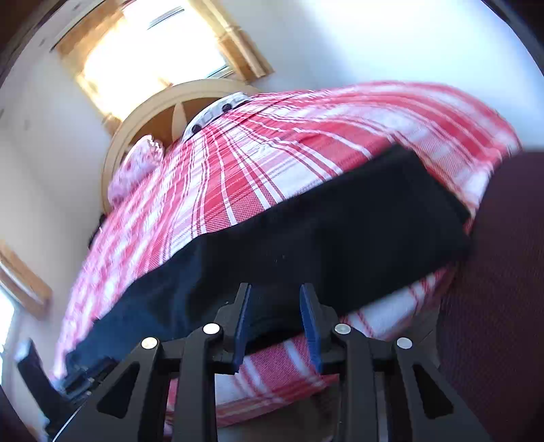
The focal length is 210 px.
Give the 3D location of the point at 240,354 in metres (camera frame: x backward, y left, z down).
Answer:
(-0.071, 0.013, 0.046)

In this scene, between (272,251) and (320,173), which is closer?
(272,251)

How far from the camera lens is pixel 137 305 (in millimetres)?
198

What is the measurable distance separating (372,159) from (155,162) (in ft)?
4.67

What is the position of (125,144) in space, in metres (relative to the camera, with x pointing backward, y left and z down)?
(-1.388, 1.313, -0.794)

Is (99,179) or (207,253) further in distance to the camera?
(99,179)

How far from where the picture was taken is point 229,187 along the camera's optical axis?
284mm

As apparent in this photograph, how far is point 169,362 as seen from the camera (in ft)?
0.20

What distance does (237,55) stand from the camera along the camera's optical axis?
4.255 feet

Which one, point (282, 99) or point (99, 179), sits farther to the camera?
point (99, 179)

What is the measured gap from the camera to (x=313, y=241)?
0.505 feet

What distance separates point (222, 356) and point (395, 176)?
18.3 centimetres

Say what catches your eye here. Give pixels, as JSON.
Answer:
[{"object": "bright window", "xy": [149, 51]}, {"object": "dark maroon sleeve", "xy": [503, 272]}]

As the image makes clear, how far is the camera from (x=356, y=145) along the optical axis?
7.97 inches

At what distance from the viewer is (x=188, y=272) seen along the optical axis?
18.5 cm

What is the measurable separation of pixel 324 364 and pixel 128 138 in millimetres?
2047

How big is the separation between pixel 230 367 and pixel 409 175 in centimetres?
19.1

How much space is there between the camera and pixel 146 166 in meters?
1.16
